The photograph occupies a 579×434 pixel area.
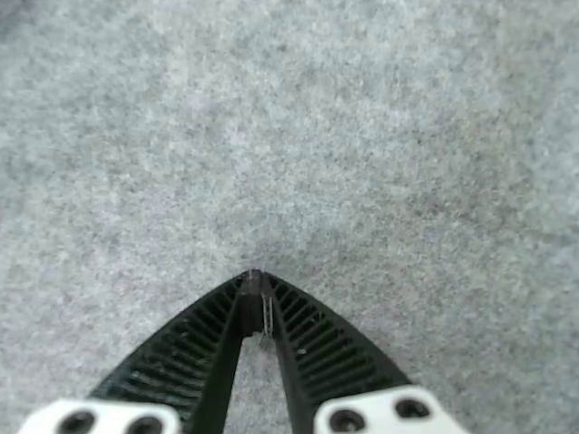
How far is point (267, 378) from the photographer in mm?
124

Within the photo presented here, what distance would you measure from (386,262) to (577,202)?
2.33 inches

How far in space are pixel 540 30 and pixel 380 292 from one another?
3.53 inches

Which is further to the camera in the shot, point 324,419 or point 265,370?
point 265,370

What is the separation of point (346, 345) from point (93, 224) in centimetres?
8.0

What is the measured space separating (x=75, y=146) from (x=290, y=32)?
0.233ft

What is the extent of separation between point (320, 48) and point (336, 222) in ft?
0.166

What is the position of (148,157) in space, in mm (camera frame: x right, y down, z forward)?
(-41, -17, 120)

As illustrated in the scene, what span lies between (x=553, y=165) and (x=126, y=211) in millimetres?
126

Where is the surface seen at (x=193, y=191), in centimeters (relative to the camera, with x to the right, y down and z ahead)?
(-2.8, -0.7, 12.1)

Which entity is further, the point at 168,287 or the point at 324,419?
the point at 168,287

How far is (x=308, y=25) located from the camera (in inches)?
4.70

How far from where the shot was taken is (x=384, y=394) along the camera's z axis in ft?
0.252

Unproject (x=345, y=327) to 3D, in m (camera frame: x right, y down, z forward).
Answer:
(0.013, 0.026, 0.097)

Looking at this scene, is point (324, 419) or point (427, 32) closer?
point (324, 419)

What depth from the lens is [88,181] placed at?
0.120 m

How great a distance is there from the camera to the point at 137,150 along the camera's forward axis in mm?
120

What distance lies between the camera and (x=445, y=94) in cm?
12.2

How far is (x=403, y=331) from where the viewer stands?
12.5cm

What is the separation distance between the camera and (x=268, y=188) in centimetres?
12.2

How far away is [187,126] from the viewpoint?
0.120m
